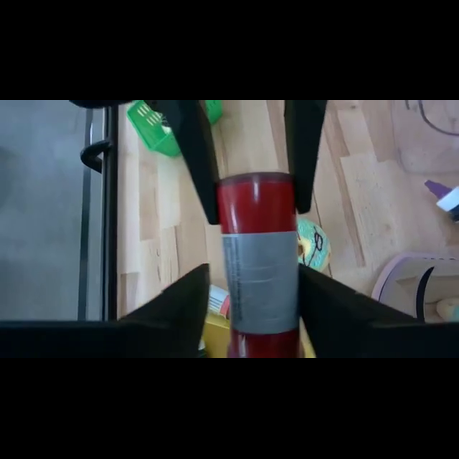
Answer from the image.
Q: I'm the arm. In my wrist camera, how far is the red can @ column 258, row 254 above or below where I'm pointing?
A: up: 1.9 cm
